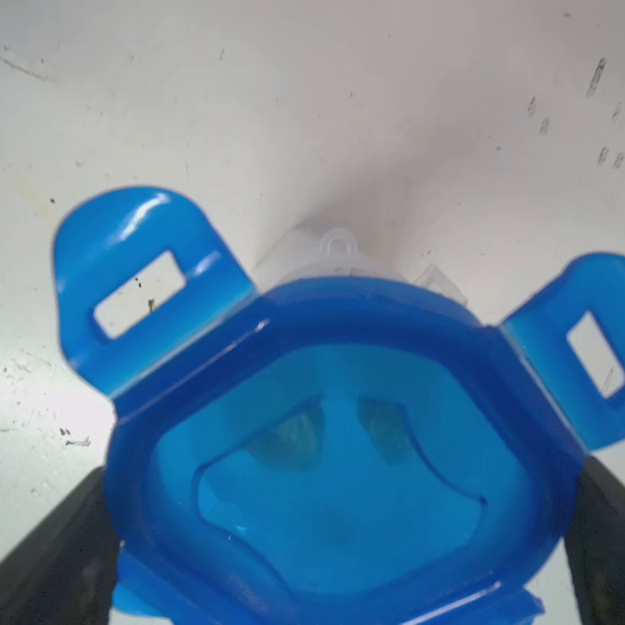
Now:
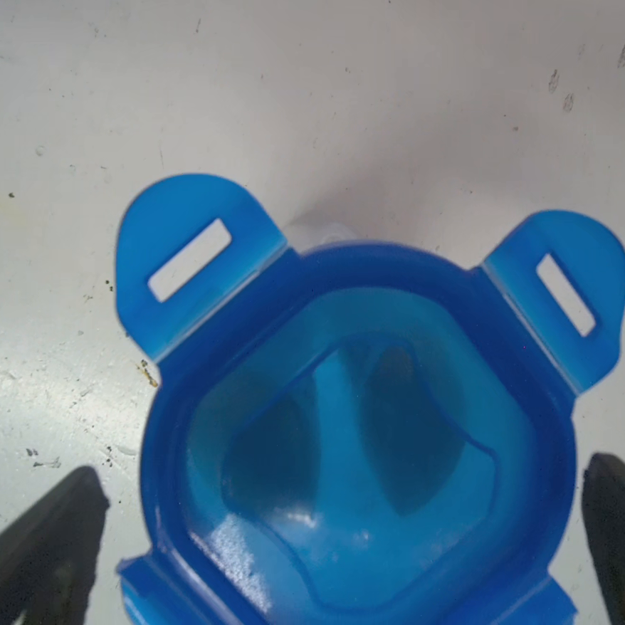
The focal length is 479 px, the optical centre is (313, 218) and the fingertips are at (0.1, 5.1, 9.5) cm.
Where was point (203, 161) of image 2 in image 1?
[222, 173]
